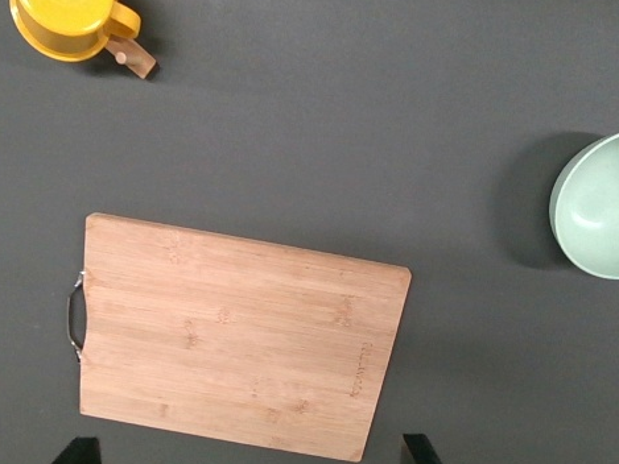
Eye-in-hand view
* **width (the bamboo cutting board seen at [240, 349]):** 33.0 cm
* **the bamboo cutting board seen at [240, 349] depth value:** 55.3 cm
